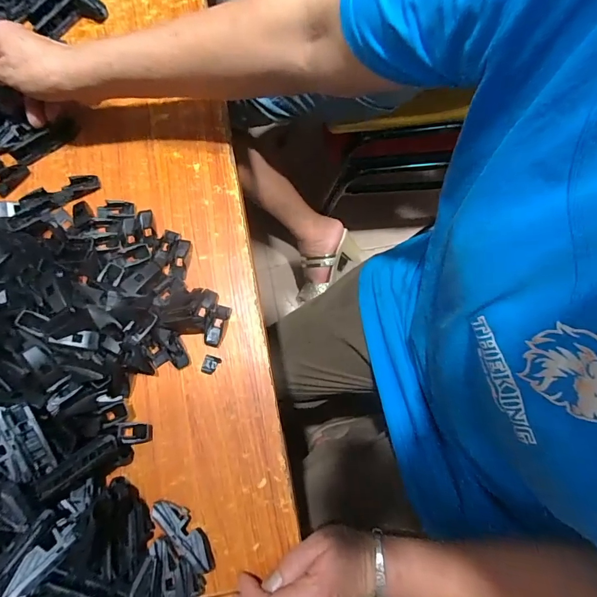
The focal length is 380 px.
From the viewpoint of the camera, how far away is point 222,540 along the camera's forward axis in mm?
343

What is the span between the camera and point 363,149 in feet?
2.28

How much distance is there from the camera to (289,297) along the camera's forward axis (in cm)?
100.2

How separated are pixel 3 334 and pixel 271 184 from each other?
62.2 centimetres

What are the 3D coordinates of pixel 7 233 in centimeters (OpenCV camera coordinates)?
(-29.6, -6.6, 38.4)

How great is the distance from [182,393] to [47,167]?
300 millimetres

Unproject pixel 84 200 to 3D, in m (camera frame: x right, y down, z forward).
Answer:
(-0.237, -0.108, 0.418)

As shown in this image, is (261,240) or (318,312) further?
(261,240)

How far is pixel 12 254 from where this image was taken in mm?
372

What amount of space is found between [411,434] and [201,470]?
0.824 feet

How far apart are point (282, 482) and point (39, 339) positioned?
10.35 inches

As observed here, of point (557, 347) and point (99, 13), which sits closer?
point (557, 347)

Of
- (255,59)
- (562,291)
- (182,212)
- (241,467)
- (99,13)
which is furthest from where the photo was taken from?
(99,13)

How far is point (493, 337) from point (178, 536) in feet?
1.02

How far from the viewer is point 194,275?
399 mm

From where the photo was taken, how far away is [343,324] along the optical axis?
531 millimetres

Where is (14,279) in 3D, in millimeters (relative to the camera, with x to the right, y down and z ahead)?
(-273, -18, 362)

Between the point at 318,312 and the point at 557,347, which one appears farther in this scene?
the point at 318,312

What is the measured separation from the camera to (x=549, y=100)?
0.644ft

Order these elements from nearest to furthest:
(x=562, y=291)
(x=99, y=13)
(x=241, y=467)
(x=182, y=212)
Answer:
(x=562, y=291), (x=241, y=467), (x=182, y=212), (x=99, y=13)

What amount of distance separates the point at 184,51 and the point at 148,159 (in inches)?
5.26

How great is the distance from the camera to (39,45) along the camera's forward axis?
0.35 meters

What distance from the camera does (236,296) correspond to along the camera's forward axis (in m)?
0.39
